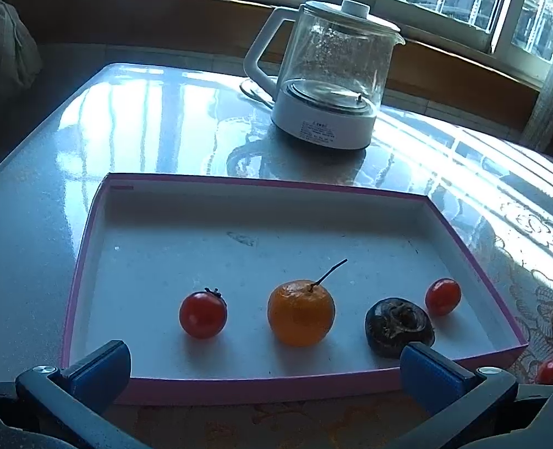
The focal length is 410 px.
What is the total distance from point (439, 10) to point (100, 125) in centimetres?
109.9

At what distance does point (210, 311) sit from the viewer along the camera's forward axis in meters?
0.232

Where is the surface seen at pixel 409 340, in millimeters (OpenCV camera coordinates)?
(85, 73, 245)

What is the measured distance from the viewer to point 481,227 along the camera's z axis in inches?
17.09

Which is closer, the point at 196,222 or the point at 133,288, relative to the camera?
the point at 133,288

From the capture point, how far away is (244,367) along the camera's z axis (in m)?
0.231

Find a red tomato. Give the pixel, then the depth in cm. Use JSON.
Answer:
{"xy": [203, 315], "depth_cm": 23.1}

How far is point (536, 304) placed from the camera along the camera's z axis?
13.39 inches

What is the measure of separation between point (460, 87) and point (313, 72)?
2.610ft

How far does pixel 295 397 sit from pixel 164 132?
1.143ft

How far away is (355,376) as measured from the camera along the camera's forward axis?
211 mm

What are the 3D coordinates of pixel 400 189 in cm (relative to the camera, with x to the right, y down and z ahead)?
(14.3, -4.2, 46.0)

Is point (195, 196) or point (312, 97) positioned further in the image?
point (312, 97)

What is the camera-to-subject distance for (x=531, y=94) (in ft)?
3.403

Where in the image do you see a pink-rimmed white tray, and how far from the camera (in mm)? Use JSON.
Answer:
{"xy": [244, 182], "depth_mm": 345}

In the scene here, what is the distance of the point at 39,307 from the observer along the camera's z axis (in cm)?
23.1

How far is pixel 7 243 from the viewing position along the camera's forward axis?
0.882 feet

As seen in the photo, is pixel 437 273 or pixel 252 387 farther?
pixel 437 273

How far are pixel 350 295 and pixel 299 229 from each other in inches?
3.04

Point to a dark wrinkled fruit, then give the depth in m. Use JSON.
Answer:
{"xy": [399, 326], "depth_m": 0.250}

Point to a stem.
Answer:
[328,272]
